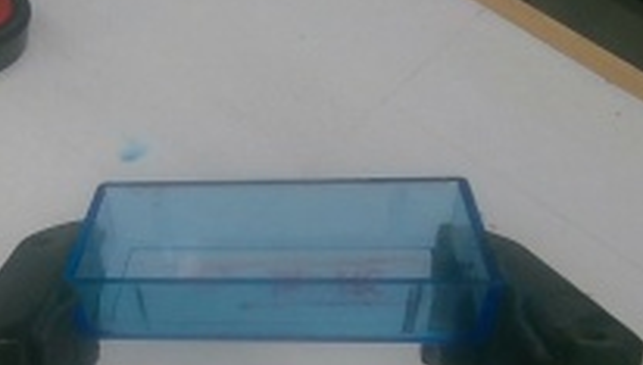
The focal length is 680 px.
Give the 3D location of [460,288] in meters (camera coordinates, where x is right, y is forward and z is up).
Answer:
(0.014, 0.073, -0.011)

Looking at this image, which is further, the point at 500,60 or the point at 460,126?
the point at 500,60

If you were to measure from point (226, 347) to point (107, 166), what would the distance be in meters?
0.074

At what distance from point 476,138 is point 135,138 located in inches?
6.14

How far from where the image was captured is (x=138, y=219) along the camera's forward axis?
8.9 cm

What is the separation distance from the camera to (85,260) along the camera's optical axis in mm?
75

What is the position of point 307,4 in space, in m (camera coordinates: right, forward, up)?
(-0.008, 0.348, 0.087)

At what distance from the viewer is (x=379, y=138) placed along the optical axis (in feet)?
0.939

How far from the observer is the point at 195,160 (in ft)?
0.767

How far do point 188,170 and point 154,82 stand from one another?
0.047 metres

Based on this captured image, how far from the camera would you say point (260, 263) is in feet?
0.296

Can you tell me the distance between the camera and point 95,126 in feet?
0.744

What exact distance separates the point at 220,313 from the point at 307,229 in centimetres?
2.4

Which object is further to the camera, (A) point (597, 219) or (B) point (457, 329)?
(A) point (597, 219)

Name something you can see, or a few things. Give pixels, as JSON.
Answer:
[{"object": "clear blue cap", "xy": [282, 257]}]

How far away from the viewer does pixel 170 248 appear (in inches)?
3.47

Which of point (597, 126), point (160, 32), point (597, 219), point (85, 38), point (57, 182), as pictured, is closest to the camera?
point (57, 182)

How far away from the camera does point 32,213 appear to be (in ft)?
0.619
